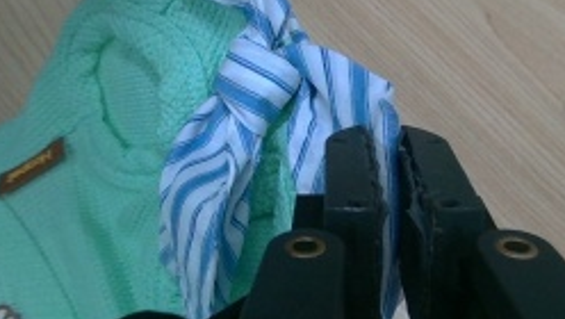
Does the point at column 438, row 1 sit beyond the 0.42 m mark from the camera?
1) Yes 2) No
2
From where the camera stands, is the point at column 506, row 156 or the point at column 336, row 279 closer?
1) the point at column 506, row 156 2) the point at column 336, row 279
2
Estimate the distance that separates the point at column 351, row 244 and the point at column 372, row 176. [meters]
0.013 m
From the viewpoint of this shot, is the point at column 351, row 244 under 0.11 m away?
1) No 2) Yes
2
